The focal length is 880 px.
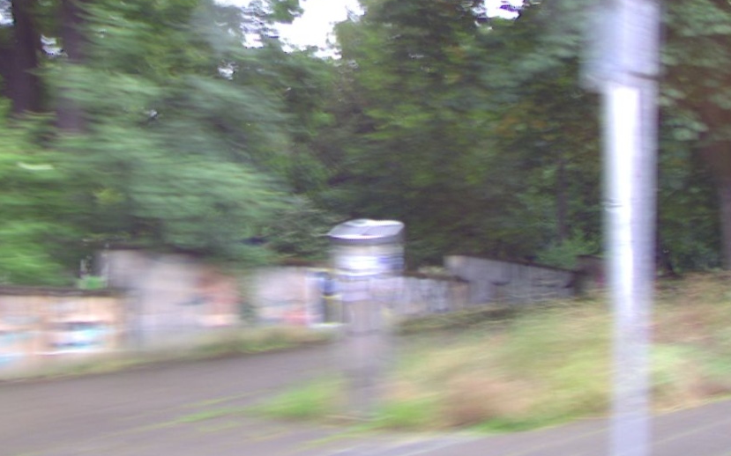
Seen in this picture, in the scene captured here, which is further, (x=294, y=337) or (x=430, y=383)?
(x=294, y=337)

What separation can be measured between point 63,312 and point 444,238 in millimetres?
23009

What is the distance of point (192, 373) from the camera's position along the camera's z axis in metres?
10.6

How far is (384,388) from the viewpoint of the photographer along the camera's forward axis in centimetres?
792

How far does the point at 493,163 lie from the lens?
96.8ft

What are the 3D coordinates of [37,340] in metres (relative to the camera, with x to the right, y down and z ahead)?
(-3.93, 1.30, 10.00)

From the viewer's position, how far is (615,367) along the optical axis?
8736 millimetres

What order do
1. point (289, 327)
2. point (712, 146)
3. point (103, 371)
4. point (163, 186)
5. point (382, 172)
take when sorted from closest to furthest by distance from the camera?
1. point (103, 371)
2. point (163, 186)
3. point (289, 327)
4. point (712, 146)
5. point (382, 172)

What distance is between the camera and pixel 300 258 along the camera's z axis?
15.5 metres

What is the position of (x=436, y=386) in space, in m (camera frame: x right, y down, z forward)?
(0.63, 1.42, 8.34)

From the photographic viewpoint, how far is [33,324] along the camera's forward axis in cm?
994

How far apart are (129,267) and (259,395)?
10.9 feet

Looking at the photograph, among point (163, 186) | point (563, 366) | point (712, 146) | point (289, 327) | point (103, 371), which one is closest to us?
point (563, 366)

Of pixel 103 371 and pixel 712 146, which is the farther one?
pixel 712 146

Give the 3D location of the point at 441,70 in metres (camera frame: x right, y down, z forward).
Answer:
(1.97, -4.18, 25.24)

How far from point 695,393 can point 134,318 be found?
22.0ft

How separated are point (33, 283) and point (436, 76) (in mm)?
14806

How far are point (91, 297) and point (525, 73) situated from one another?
10.6m

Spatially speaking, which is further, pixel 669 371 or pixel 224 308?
pixel 224 308

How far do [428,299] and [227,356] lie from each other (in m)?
8.70

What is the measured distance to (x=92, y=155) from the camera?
10983mm

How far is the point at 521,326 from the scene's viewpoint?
30.3 ft

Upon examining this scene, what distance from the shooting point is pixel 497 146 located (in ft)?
105
